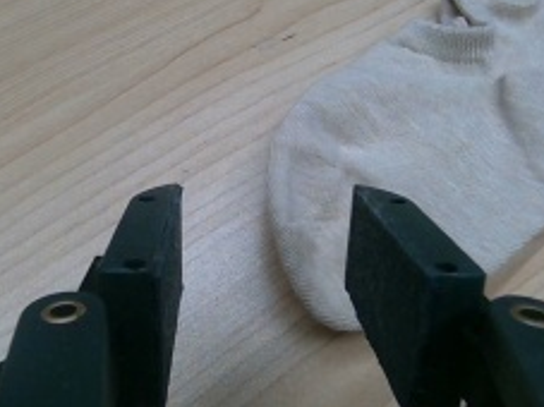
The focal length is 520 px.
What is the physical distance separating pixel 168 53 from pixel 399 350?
0.152 m

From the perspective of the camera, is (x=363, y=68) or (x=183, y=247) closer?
(x=183, y=247)

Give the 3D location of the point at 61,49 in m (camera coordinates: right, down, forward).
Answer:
(-0.083, -0.061, 0.196)

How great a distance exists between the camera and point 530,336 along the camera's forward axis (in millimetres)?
68

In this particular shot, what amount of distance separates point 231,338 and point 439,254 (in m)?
0.074

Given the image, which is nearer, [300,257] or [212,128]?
[300,257]

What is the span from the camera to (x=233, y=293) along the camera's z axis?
145 millimetres

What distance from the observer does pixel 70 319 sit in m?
0.066

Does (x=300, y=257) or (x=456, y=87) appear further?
(x=456, y=87)

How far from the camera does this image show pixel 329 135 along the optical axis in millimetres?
170

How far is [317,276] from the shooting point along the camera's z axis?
0.454 feet

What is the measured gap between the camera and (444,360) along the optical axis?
0.255 ft

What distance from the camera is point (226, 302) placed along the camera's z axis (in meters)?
0.143

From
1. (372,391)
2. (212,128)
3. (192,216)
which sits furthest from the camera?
(212,128)

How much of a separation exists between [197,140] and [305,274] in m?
0.064

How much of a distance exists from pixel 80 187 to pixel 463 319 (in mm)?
124

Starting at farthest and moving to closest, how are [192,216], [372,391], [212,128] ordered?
[212,128] → [192,216] → [372,391]

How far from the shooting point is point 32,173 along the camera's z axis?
162 mm

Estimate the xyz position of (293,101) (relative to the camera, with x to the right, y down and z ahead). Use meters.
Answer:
(0.007, -0.036, 0.187)

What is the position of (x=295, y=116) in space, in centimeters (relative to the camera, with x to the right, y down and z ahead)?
(0.7, -2.8, 17.0)

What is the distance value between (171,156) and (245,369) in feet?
0.241

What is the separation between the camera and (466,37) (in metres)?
0.204
